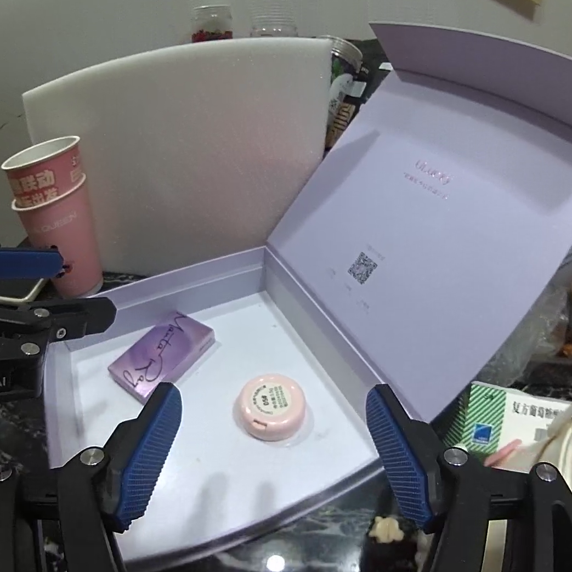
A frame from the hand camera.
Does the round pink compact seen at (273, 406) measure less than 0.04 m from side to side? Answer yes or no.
No
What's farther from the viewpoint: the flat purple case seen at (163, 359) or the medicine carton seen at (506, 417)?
The flat purple case
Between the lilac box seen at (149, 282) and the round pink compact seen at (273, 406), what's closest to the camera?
The round pink compact
